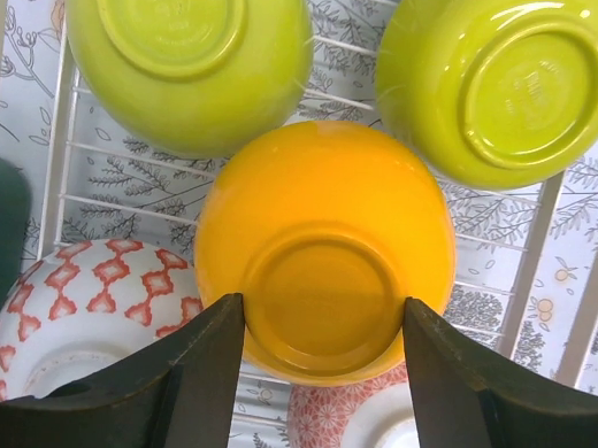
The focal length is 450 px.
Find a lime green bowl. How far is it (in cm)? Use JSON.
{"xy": [196, 60], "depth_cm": 16.7}
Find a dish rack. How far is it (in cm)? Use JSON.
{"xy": [66, 146], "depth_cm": 26.0}
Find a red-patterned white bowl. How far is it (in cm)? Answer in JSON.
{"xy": [91, 303], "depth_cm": 18.8}
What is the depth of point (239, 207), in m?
0.15
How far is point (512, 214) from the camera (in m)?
0.30
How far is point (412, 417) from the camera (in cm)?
20.5
